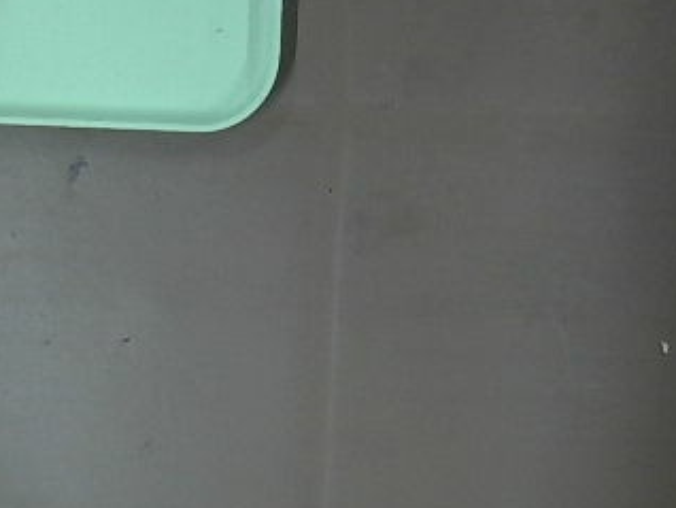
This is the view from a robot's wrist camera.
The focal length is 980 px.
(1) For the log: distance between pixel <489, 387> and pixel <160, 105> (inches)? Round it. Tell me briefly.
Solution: Between pixel <489, 387> and pixel <160, 105>, the distance is 8 inches.
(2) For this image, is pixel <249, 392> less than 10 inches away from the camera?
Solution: no
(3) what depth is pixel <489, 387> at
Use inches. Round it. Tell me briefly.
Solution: Pixel <489, 387> sits 19 inches from the camera.
